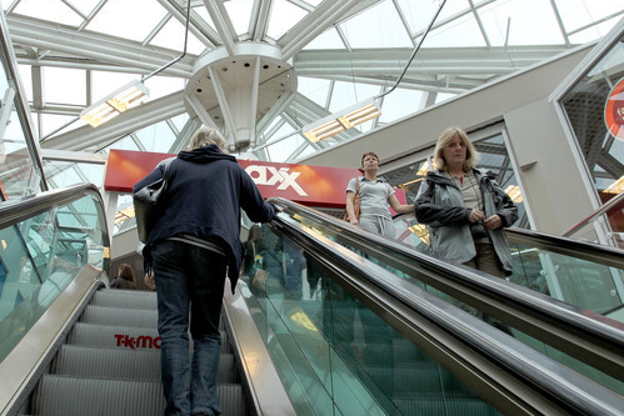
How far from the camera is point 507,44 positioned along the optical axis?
12623 millimetres

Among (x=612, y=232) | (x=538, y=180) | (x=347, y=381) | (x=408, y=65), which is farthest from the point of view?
(x=408, y=65)

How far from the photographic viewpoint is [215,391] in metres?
2.86

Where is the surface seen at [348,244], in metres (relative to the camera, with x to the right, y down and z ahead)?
(0.17, 0.18, 2.97)

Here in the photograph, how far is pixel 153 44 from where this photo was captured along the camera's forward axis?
52.2ft

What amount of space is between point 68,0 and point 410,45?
8531 millimetres

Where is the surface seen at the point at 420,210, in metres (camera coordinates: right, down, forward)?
(0.66, 0.01, 3.76)

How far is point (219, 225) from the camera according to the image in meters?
3.13

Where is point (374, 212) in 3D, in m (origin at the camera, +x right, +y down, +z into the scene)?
(0.53, 0.04, 5.31)

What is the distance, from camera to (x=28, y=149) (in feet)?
22.8

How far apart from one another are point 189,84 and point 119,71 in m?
3.03

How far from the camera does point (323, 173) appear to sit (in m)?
11.5

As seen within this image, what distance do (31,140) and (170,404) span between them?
203 inches

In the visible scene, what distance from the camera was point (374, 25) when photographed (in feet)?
51.7

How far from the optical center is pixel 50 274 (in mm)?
4049

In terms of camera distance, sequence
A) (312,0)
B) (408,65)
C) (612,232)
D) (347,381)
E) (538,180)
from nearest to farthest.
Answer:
(347,381)
(612,232)
(538,180)
(408,65)
(312,0)

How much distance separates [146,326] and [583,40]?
411 inches

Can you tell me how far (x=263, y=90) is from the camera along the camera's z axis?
642 inches

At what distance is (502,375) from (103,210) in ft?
20.8

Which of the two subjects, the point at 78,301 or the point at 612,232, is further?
the point at 612,232

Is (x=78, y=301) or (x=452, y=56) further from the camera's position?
(x=452, y=56)

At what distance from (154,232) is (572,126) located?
8.30 m

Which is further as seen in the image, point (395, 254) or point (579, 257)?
point (579, 257)
